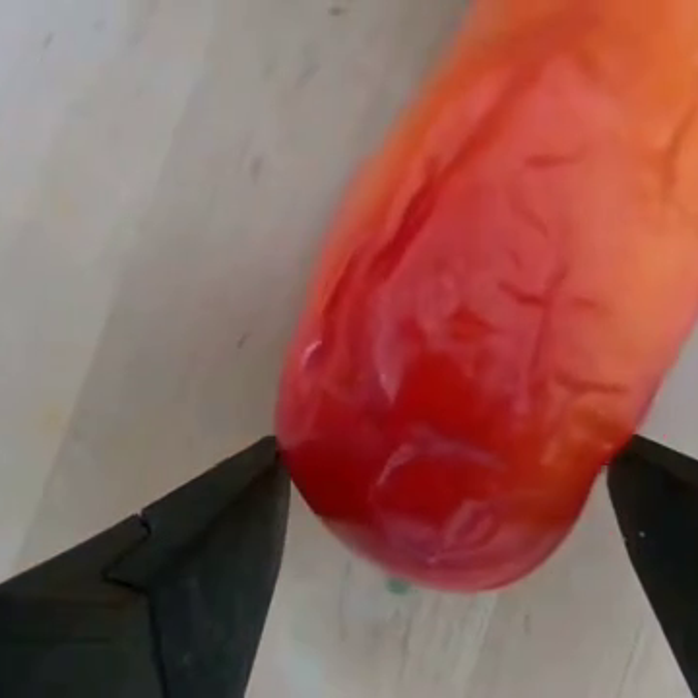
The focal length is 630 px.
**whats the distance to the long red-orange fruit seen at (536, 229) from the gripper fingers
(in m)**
Roughly 0.045 metres.

